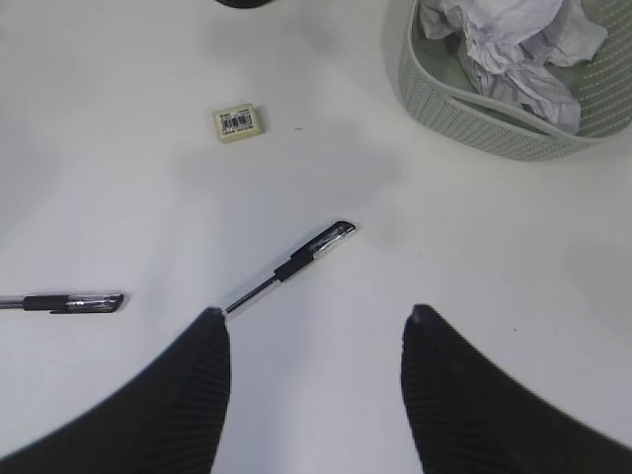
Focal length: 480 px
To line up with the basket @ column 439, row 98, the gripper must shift right.
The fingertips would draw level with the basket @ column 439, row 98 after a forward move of 8 in.
